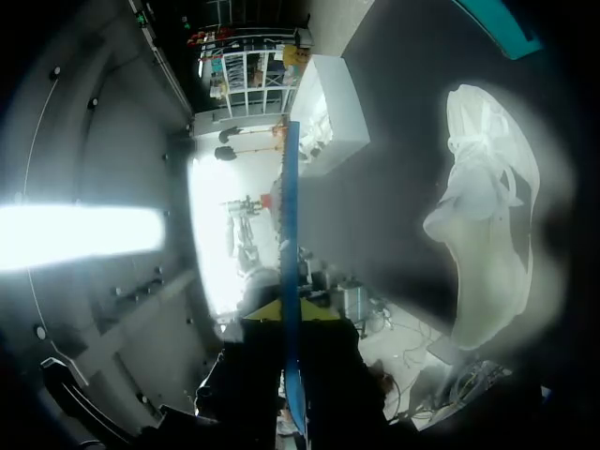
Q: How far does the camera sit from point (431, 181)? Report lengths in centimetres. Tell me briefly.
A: 26.3 centimeters, roughly.
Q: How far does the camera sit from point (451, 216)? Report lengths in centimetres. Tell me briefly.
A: 10.7 centimeters, roughly.
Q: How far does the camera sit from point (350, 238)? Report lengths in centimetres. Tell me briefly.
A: 62.3 centimeters, roughly.
